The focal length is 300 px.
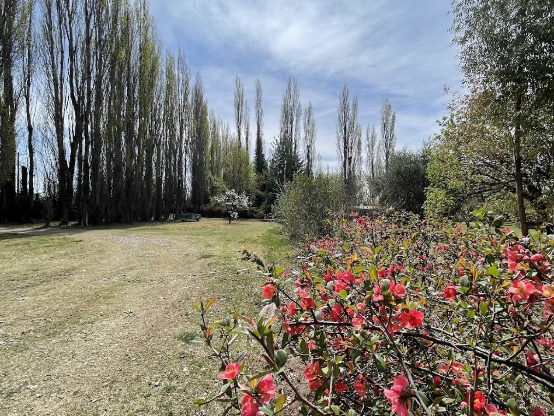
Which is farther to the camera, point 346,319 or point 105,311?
point 105,311

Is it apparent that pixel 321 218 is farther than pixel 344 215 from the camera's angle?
Yes

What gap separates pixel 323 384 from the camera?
0.81 metres

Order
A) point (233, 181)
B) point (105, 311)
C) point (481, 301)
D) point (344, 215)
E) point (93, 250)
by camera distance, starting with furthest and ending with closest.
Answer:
1. point (233, 181)
2. point (93, 250)
3. point (344, 215)
4. point (105, 311)
5. point (481, 301)

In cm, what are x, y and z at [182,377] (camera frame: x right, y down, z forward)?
(-69, 125, 224)

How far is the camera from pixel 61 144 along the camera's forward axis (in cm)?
1389

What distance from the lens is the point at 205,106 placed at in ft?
81.2

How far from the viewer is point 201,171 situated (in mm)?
25286

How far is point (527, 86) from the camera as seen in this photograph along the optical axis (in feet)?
19.1

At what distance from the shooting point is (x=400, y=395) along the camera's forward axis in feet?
1.99

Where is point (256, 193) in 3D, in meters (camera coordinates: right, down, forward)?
(-1.75, -1.27, 26.96)

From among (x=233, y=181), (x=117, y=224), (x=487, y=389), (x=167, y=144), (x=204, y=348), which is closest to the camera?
(x=487, y=389)

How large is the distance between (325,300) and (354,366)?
1.14 ft

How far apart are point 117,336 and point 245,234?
8.56 m

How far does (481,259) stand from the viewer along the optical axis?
1.23 metres

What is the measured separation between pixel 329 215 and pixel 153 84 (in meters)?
16.1

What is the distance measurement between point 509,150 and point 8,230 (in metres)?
16.3

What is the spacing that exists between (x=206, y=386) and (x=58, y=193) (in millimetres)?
16880

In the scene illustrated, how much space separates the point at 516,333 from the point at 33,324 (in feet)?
12.8

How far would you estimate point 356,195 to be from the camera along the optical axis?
11493 mm

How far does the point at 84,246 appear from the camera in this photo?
296 inches

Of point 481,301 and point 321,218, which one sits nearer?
point 481,301

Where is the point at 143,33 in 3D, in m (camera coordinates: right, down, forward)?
(-7.47, -9.82, 17.31)
